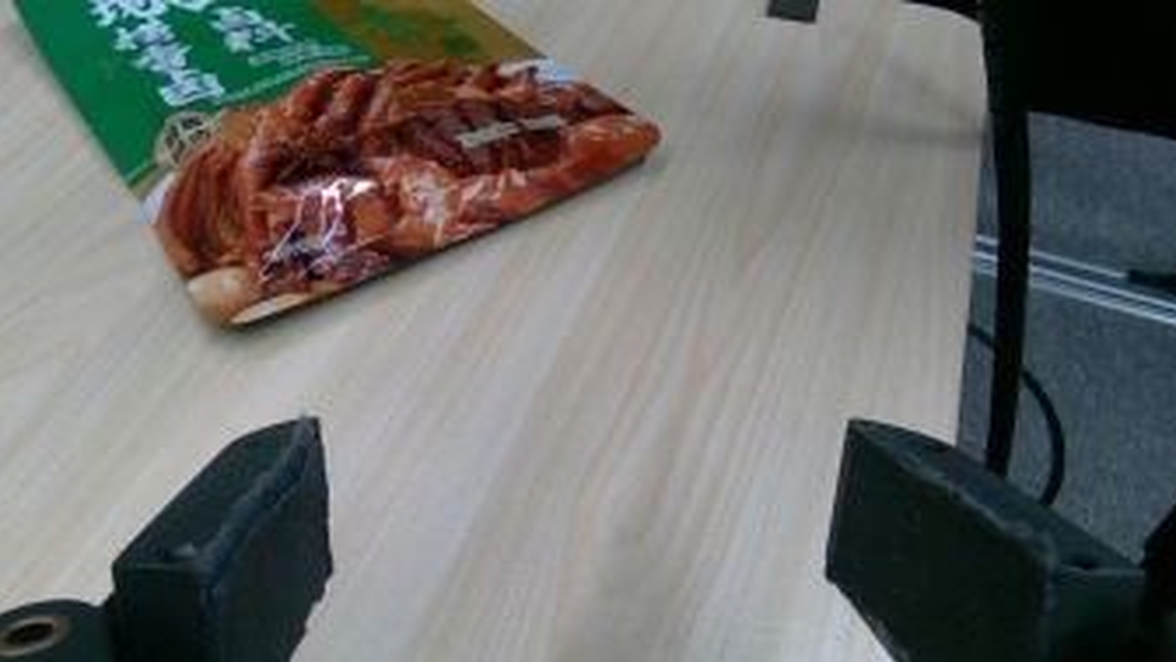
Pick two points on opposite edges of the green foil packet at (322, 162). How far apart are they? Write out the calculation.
Physical size ≈ 17.5 cm
Opposite edges: (117, 162), (635, 162)
Apparent size = 635 - 117 = 518 px
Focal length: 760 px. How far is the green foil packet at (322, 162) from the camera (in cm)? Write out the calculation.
Distance = focal length × physical size / apparent size = 760 × 17.5 / 518 = 25.7 cm
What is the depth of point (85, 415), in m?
0.20
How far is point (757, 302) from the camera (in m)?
0.22
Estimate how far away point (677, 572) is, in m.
0.17
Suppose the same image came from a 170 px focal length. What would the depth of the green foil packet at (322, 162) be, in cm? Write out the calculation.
Distance = focal length × physical size / apparent size = 170 × 17.5 / 518 = 5.7 cm
